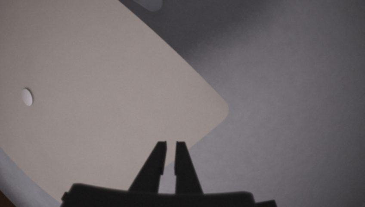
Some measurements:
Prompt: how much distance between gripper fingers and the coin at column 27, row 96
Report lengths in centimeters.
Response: roughly 20.2 centimeters

